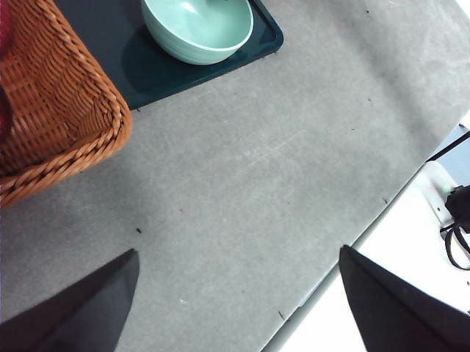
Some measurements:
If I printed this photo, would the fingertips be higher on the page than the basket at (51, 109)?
no
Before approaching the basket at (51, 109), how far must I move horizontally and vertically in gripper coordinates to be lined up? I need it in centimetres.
left: 16.5 cm, then up: 2.4 cm
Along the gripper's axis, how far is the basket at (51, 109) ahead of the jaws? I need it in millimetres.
188 mm
